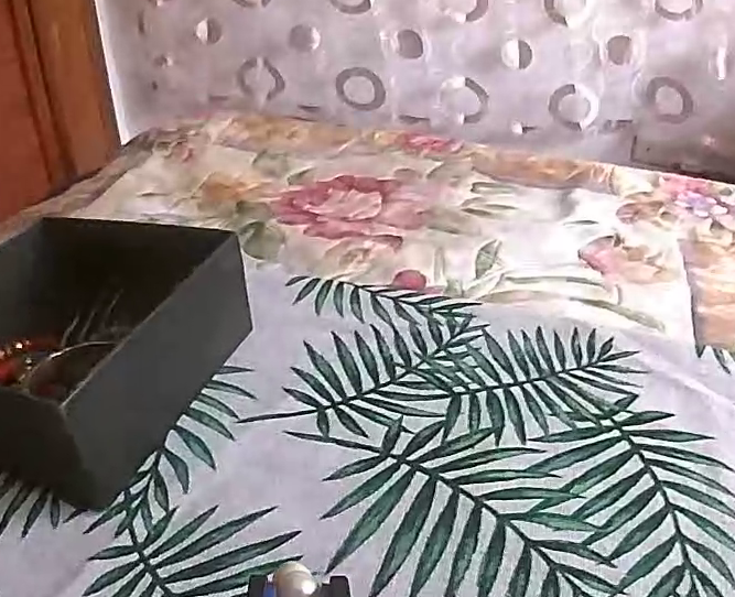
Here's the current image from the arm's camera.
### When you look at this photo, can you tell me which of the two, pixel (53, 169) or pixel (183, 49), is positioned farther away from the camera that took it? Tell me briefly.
The farther one is pixel (183, 49).

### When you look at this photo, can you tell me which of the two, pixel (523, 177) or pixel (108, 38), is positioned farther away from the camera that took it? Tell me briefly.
The farther one is pixel (108, 38).

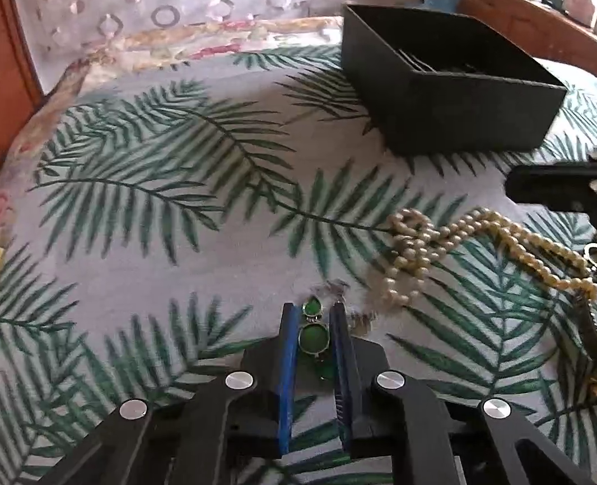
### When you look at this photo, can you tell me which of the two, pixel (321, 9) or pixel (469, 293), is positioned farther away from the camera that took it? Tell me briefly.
The farther one is pixel (321, 9).

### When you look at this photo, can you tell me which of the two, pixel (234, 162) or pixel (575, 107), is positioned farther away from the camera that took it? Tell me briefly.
The farther one is pixel (575, 107).

